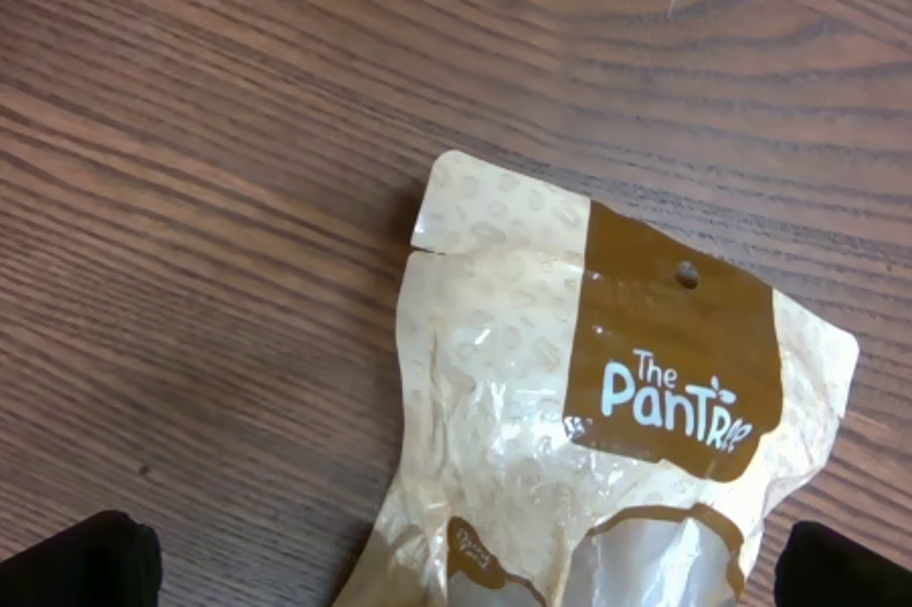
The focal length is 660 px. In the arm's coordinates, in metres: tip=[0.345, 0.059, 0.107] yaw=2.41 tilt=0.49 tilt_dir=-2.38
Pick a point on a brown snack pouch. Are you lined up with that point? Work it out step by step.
Brown snack pouch: at (627, 381)
Going straight down, the gripper lands at: (444, 466)
Offset right in the image ≈ 0.044 m
Offset up in the image ≈ 0.022 m
Image right, in the arm's axes = (cos(yaw), sin(yaw)) = (cos(2.41), sin(2.41)) = (-0.744, 0.668)
Image up, in the arm's axes = (-sin(yaw), cos(yaw)) = (-0.668, -0.744)
Move = offset right · image right + offset up · image up = 0.044 · (-0.744, 0.668) + 0.022 · (-0.668, -0.744) = (-0.047, 0.013) m
New position = tip + move = (0.345, 0.059) + (-0.047, 0.013) = (0.298, 0.072) m
Length of the move = √((-0.047)² + 0.013²) = 0.049 m
Lined up (within 0.02 m)? 0.049 ≥ 0.02, so no
